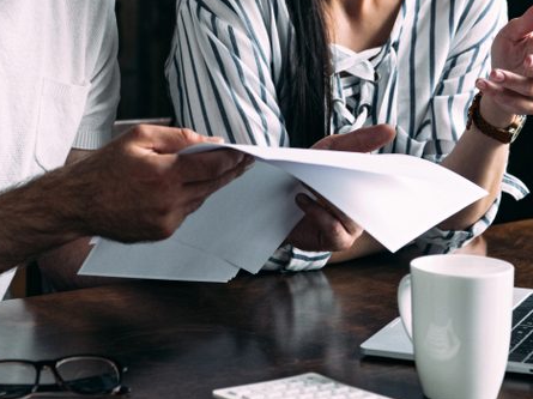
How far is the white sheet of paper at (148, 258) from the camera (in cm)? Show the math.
Edges: (83, 263), (239, 269)
Physical size ≈ 14.0 cm
Apparent size = √((239 − 83)² + (269 − 263)²) = 156 px
Focal length ≈ 1360 px
Depth = focal length × physical size ÷ apparent size = 1360 × 14.0 ÷ 156 = 122.1 cm
